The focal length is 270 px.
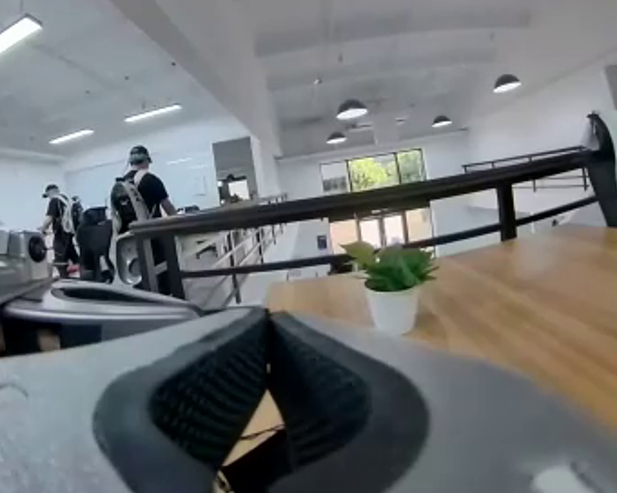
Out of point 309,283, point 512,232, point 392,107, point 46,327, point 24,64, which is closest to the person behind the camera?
point 46,327

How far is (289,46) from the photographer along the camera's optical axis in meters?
3.879

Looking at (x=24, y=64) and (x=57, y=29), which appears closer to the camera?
(x=57, y=29)

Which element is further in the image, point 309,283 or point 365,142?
point 365,142

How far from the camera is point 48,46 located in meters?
2.108

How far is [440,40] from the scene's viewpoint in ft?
14.084

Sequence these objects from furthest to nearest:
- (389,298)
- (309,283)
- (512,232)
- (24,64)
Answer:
1. (24,64)
2. (512,232)
3. (309,283)
4. (389,298)

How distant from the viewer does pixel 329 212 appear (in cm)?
103.9

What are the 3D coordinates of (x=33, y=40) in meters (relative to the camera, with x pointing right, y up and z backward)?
(-3.703, 2.565, -1.868)

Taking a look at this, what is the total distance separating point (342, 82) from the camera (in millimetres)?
5409

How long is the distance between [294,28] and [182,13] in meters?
2.946

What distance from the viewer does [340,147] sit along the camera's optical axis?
6541 mm

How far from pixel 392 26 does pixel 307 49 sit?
159.0cm

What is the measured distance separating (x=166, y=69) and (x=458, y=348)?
5509mm

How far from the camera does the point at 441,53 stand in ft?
15.826

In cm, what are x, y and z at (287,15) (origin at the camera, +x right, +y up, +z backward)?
(-20.2, 333.4, -308.6)

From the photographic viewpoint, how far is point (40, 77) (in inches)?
105.65

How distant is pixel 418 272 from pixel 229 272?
80.4 centimetres

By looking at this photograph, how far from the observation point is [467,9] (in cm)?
335.4

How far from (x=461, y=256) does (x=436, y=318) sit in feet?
1.432

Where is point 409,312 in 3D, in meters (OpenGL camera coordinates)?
(0.191, -0.130, -0.534)

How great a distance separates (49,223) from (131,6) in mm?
3317

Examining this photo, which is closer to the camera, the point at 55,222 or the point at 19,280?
the point at 19,280
